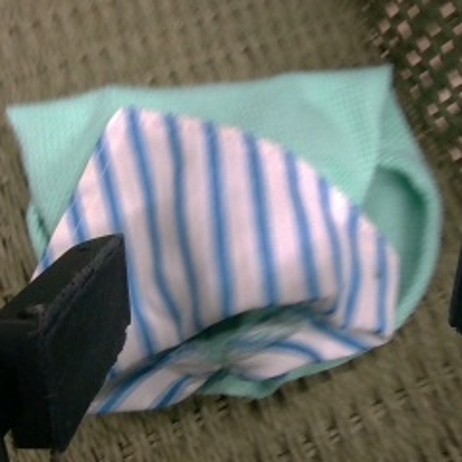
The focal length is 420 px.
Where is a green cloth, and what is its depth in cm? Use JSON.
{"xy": [330, 112], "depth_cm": 16.9}
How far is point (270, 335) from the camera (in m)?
0.151
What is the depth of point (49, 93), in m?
0.197
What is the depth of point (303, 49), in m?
0.211
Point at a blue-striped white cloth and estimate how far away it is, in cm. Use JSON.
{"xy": [249, 237], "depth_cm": 13.9}
